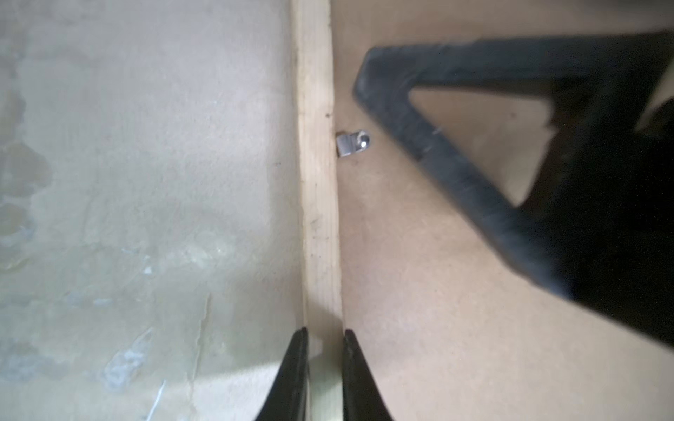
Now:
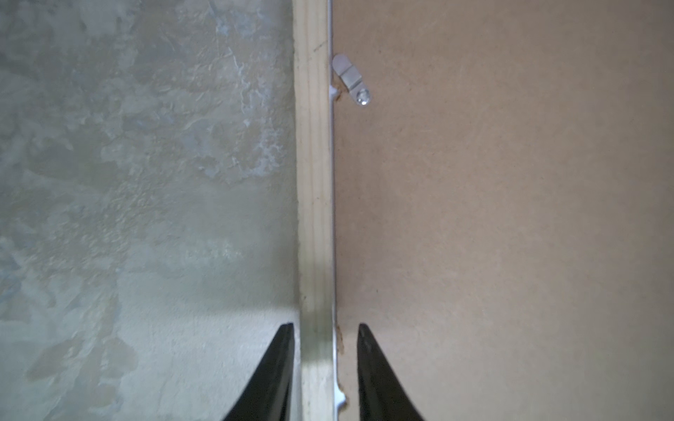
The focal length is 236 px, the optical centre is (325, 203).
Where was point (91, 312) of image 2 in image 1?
out of view
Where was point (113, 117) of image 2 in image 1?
out of view
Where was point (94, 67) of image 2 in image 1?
out of view
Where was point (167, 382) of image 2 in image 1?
[86, 198]
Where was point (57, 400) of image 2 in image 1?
out of view
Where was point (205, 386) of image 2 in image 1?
[136, 201]
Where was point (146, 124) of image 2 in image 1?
out of view
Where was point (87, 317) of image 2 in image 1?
out of view
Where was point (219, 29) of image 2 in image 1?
out of view
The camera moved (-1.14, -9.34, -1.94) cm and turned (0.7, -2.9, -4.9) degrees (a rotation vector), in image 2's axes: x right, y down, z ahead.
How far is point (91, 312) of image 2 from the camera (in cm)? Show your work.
In image 1: out of view, so can't triangulate
Depth by eye ≈ 11.4 cm
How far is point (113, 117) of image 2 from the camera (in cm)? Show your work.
In image 1: out of view, so can't triangulate
Depth by eye ≈ 10.9 cm
